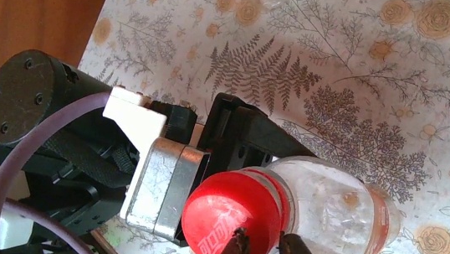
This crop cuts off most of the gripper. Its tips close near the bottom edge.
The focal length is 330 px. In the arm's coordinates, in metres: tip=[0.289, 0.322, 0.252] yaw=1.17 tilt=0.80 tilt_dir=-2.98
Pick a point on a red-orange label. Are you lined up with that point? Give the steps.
Red-orange label: pixel (380, 225)
Spot straight below the gripper: (264, 250)
Error right in the image ≈ 0.015 m
Error up in the image ≈ 0.000 m
Image right, in the arm's axes = (cos(yaw), sin(yaw)) = (cos(1.17), sin(1.17)) = (0.390, 0.921)
Image up, in the arm's axes = (-sin(yaw), cos(yaw)) = (-0.921, 0.390)
Move = error right × image right + error up × image up = 0.015 × (0.390, 0.921) + 0.000 × (-0.921, 0.390) = (0.006, 0.014) m
Target = tip + move = (0.289, 0.322) + (0.006, 0.014) = (0.295, 0.336) m
Distance to move = √(0.006² + 0.014²) = 0.015 m
Lined up (within 0.02 m)? 0.015 < 0.02, so yes
